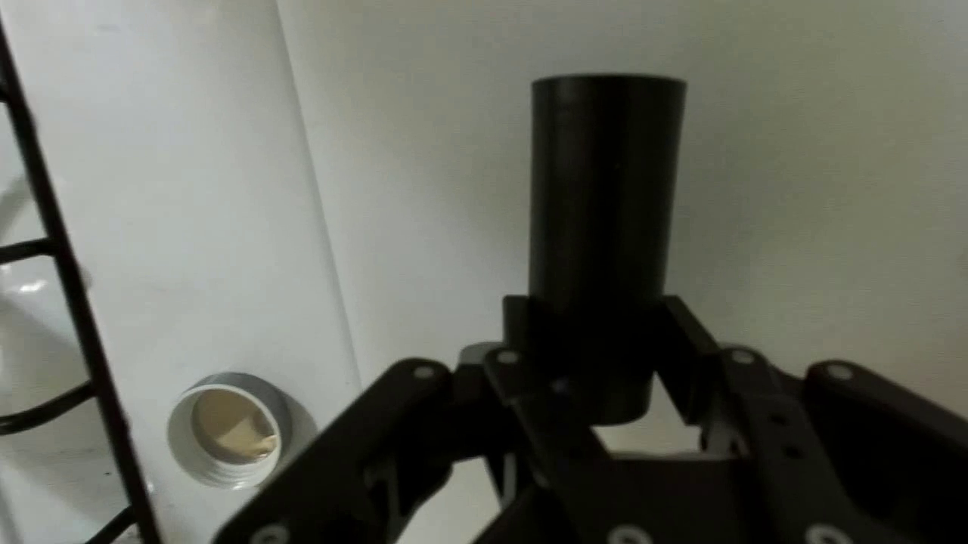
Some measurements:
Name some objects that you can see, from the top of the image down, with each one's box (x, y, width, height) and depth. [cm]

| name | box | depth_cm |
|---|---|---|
| black wire rack | [0, 20, 161, 524] | 21.3 |
| white bottle cap | [167, 372, 124, 117] | 22.6 |

